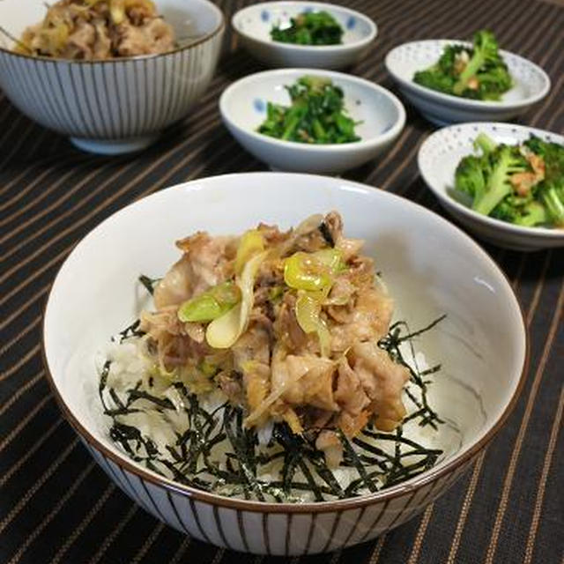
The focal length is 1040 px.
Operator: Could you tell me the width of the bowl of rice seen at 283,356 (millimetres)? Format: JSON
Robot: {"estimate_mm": 146}
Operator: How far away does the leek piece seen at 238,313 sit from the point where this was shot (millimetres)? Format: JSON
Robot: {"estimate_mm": 312}
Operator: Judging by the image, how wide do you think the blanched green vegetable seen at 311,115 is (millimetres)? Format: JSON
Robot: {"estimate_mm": 41}
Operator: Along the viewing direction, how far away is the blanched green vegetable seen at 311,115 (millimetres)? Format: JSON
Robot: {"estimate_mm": 493}
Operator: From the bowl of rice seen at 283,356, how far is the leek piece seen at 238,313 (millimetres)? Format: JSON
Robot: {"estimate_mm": 22}
